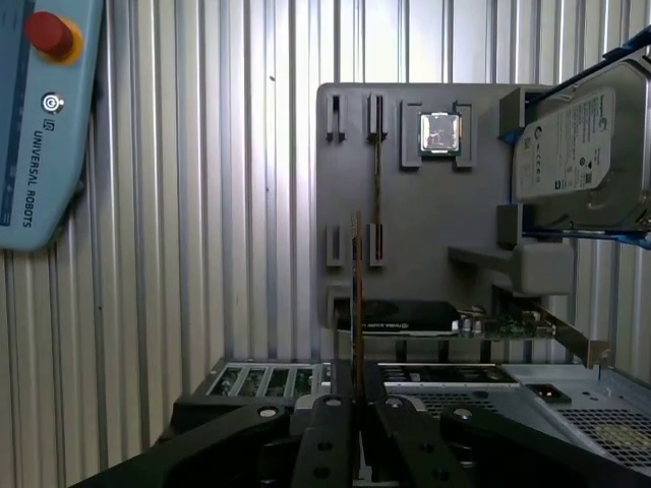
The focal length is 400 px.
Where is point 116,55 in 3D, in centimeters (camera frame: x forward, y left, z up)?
(34.8, 18.4, 17.0)

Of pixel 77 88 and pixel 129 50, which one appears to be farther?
pixel 129 50

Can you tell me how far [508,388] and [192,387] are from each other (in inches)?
10.64

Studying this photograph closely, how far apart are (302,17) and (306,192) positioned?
153mm

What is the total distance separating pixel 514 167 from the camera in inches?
13.36

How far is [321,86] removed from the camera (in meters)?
0.347

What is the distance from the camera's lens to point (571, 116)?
0.267 metres

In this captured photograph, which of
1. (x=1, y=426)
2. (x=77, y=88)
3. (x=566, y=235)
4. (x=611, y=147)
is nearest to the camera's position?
(x=611, y=147)

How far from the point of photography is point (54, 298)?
36.6 centimetres

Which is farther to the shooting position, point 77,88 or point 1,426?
point 1,426

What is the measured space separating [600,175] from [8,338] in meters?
0.493

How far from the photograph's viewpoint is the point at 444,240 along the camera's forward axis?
1.162ft

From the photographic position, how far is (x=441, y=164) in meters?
0.349

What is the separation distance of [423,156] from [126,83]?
0.874 feet

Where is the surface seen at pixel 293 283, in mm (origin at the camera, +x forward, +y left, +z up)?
(363, 30, -31)

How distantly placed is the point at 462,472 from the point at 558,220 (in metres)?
0.256

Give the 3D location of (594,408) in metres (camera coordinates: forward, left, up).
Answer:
(0.309, -0.208, -0.124)

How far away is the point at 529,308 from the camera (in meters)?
0.315

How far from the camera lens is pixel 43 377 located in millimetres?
367

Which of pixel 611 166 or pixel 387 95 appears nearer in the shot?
pixel 611 166

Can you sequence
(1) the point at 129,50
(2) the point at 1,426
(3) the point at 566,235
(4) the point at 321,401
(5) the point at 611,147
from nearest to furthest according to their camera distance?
(4) the point at 321,401 < (5) the point at 611,147 < (3) the point at 566,235 < (1) the point at 129,50 < (2) the point at 1,426

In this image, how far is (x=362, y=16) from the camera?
0.351 meters

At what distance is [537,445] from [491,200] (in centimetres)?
29.5
